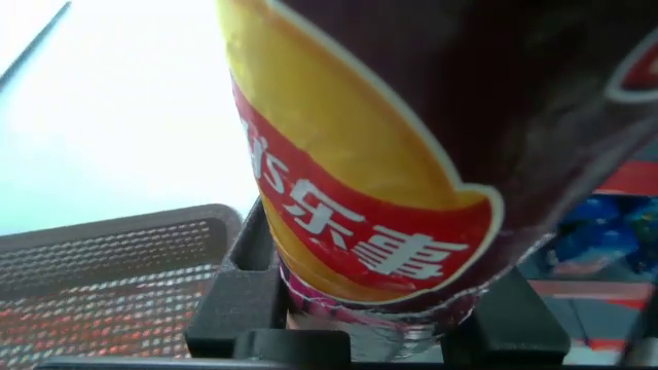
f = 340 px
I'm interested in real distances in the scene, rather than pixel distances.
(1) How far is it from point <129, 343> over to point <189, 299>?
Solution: 7.4cm
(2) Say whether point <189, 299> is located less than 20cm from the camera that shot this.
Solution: No
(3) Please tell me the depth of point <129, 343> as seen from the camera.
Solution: 36.4cm
